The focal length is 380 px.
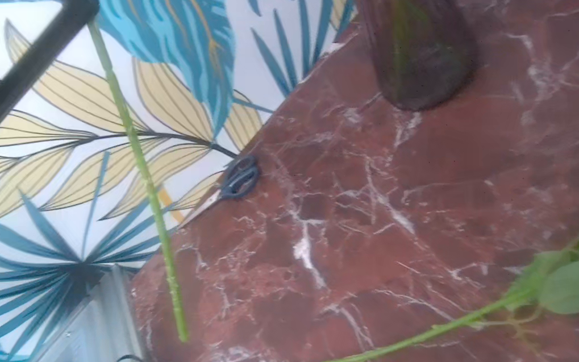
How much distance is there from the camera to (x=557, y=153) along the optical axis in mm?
369

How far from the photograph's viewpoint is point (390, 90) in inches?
18.54

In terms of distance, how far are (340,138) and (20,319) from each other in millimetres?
598

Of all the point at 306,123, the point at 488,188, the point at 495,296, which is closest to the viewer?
the point at 495,296

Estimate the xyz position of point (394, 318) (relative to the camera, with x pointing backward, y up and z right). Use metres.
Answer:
(-0.358, -0.118, 0.092)

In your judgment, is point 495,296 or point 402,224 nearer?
point 495,296

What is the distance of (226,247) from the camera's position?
521 millimetres

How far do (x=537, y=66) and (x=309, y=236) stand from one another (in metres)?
0.275

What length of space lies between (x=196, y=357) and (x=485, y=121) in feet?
1.314

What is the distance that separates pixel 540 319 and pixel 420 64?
0.250m

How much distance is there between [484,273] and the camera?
13.52 inches

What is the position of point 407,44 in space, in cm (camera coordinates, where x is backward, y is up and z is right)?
(-42.1, 12.7, 11.5)

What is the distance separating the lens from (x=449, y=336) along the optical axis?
32.9 centimetres

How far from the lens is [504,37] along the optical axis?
0.466 meters

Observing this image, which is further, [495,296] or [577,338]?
[495,296]

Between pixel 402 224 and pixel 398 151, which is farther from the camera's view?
pixel 398 151

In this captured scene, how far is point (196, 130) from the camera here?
2.096ft

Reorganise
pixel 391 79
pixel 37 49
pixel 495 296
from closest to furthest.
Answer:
pixel 37 49, pixel 495 296, pixel 391 79

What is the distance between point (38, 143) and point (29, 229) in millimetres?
134

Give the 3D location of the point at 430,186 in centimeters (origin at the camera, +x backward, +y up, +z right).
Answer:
(-41.3, -0.7, 13.9)

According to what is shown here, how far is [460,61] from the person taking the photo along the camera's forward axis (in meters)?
0.439

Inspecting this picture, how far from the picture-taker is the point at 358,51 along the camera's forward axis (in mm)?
590

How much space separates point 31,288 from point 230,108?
1.447 feet
